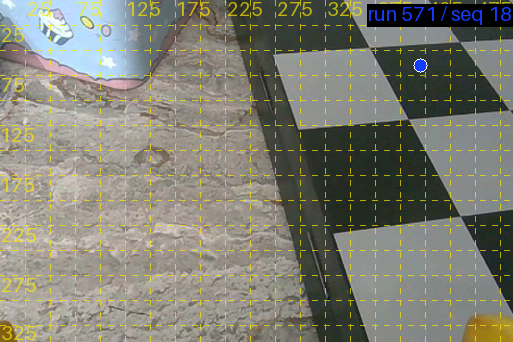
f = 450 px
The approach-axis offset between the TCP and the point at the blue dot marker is 10.7 cm.
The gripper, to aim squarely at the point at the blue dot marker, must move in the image up.
